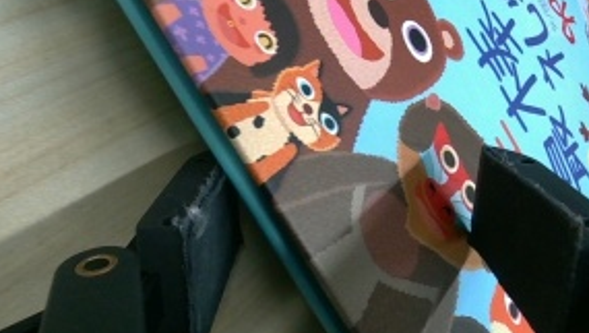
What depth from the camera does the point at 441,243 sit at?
3.79 inches

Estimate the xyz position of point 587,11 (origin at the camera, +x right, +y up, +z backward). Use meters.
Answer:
(0.147, 0.078, -0.213)

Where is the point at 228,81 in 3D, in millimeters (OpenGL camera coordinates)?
(-11, 14, -75)

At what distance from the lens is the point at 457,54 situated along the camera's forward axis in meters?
0.127

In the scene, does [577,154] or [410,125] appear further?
[577,154]

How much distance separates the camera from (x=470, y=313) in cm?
9.6

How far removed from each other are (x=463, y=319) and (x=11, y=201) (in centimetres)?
9.3

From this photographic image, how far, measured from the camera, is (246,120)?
76mm

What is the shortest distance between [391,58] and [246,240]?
0.183ft

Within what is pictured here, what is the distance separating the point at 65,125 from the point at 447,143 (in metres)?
0.086

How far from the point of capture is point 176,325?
0.069 meters

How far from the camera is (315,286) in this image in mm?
81

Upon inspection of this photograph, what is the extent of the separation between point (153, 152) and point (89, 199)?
0.017 m

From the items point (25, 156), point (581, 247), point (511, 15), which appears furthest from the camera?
point (511, 15)

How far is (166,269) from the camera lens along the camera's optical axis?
66 mm

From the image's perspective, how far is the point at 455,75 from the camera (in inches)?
4.81

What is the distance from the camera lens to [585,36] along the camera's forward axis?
202mm

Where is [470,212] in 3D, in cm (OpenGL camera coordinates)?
(4.2, -1.1, -10.6)

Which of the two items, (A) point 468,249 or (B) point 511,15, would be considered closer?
(A) point 468,249

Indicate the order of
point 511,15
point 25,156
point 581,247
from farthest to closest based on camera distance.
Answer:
point 511,15, point 25,156, point 581,247

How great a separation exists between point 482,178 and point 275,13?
0.178 ft

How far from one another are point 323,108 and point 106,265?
0.046 meters
